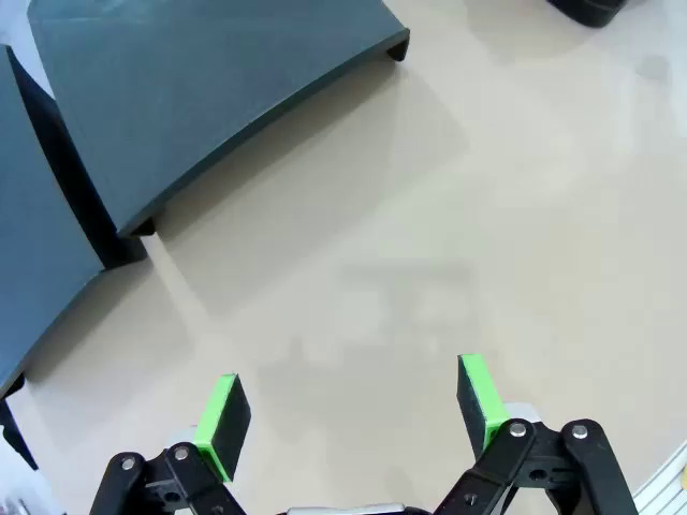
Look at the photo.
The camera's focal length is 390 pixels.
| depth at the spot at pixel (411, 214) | 25 cm |
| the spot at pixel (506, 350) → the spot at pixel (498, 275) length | 5 cm |
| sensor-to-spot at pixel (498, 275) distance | 24 cm |
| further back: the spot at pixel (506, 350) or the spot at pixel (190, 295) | The spot at pixel (190, 295) |
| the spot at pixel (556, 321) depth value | 23 cm |
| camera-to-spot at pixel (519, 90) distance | 24 cm |
